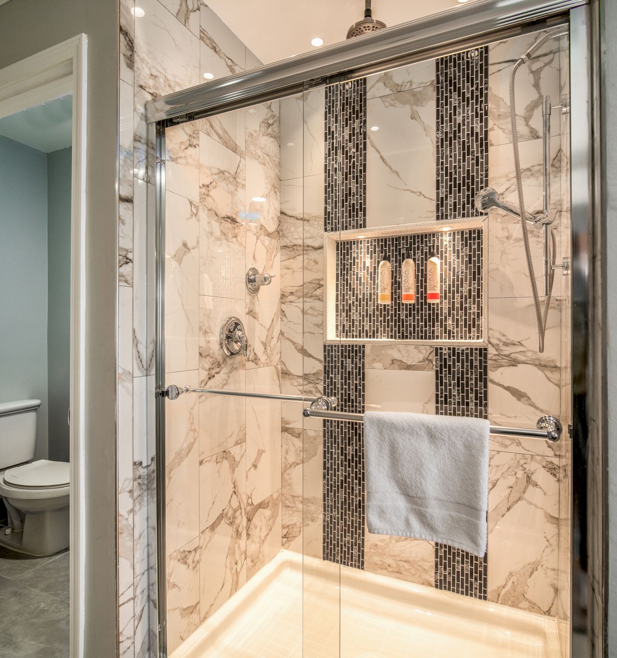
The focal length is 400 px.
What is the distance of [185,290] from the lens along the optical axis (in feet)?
4.64

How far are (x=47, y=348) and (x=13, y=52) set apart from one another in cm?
180

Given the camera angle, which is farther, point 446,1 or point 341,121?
point 446,1

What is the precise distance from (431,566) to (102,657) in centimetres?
108

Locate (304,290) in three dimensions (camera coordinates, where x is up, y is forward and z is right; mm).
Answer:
(115, 1209, -12)

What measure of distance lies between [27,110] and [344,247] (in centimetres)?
223

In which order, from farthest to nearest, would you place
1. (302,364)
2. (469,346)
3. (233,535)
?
(233,535), (302,364), (469,346)

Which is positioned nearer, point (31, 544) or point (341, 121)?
point (341, 121)

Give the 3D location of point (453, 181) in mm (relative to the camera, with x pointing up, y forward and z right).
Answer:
(385, 1040, 378)

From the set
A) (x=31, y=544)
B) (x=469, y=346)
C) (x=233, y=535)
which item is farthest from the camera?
(x=31, y=544)

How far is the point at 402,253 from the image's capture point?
3.55ft

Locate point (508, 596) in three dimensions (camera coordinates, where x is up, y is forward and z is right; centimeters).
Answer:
(-74, 110, 55)

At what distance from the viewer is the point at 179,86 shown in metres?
1.52

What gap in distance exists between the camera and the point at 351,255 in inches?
44.4

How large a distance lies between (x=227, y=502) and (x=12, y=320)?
2.01 metres

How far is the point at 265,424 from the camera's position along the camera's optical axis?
4.63ft

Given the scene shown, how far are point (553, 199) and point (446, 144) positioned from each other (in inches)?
11.8

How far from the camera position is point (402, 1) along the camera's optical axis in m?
1.61

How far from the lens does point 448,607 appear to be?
3.94 feet

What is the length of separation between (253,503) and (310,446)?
44cm

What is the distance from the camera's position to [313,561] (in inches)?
47.1

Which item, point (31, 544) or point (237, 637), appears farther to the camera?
point (31, 544)

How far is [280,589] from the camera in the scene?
1417 millimetres
